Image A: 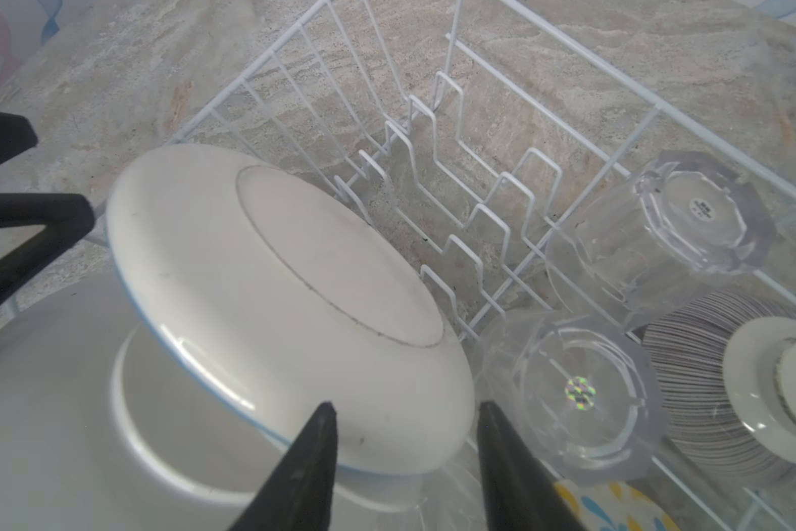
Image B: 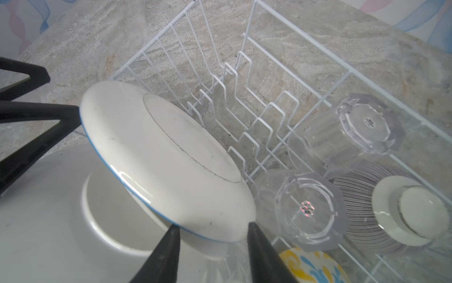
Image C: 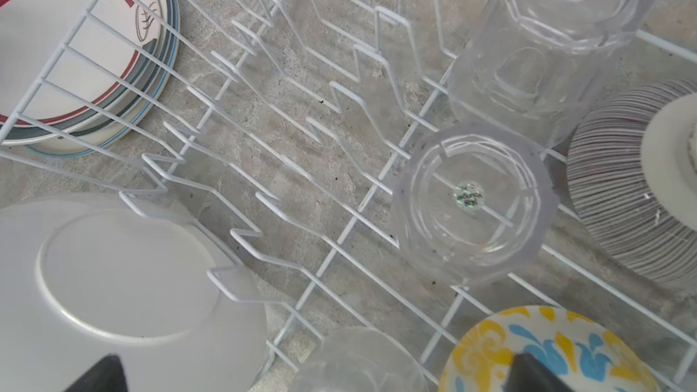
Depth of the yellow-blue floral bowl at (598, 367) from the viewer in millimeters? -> Roughly 192 mm.
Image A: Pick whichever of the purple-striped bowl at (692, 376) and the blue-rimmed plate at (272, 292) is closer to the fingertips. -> The answer is the blue-rimmed plate.
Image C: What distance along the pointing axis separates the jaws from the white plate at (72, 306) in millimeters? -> The white plate at (72, 306): 80 mm.
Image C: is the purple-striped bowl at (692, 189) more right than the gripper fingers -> yes
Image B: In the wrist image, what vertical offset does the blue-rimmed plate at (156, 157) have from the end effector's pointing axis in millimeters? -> It's 37 mm up.
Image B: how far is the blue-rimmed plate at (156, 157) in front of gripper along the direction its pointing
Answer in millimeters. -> About 20 mm.
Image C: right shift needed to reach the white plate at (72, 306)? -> no
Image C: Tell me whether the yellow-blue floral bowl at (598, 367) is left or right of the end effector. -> From what I can see, right.
